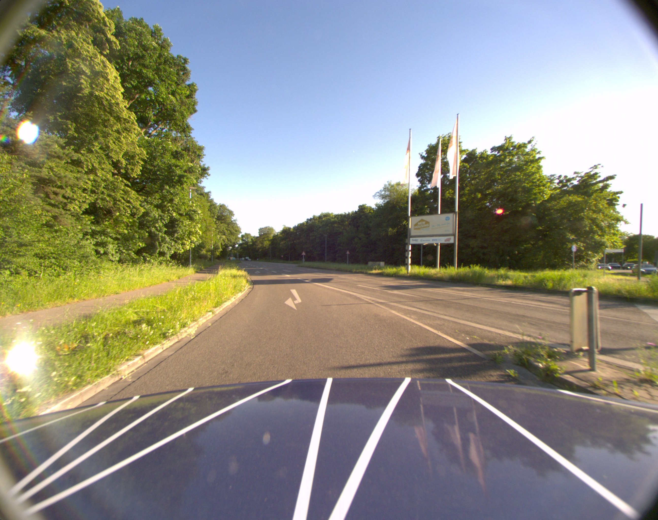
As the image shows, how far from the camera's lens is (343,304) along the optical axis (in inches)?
334

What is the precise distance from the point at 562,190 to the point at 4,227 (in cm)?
4636

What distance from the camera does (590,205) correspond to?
25133mm

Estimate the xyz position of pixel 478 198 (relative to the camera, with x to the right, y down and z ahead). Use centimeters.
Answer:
(2219, -965, 3464)

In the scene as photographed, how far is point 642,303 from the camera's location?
24.0ft

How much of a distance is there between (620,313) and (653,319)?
635 millimetres

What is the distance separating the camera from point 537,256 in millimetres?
26803

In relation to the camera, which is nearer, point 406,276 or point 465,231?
point 406,276

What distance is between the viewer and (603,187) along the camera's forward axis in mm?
28263

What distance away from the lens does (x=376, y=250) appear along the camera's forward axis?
49310 millimetres

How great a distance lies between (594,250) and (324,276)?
29680 mm

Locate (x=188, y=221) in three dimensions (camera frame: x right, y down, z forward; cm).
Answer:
(-1213, -350, 1979)

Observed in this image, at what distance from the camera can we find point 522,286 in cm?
1068

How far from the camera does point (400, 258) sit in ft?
138

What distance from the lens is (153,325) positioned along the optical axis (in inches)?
187

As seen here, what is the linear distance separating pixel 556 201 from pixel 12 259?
151 feet

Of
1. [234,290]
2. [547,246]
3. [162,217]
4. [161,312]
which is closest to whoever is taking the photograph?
[161,312]

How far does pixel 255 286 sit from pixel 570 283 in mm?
15406

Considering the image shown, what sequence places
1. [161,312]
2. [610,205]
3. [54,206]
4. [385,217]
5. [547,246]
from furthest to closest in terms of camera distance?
1. [385,217]
2. [610,205]
3. [547,246]
4. [54,206]
5. [161,312]

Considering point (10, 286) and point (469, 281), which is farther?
point (469, 281)

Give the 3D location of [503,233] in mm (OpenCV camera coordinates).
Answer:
(22070, -3673, 29530)

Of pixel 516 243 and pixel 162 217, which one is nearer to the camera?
pixel 162 217

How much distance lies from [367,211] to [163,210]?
5322cm
